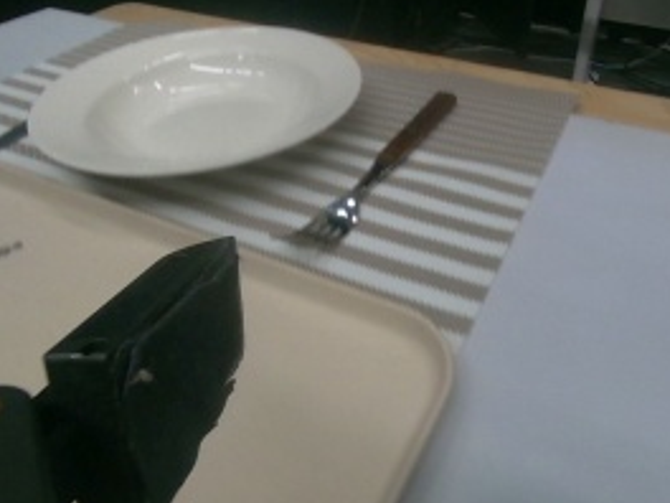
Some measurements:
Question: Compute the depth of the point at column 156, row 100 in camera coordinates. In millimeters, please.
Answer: around 427 mm

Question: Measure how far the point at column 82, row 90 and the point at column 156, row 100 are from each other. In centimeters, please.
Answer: around 4.7 cm

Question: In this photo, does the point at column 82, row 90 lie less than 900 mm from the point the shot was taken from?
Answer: yes

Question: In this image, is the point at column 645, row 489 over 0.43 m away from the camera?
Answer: no

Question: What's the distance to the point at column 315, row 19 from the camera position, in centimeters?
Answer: around 155.9 cm

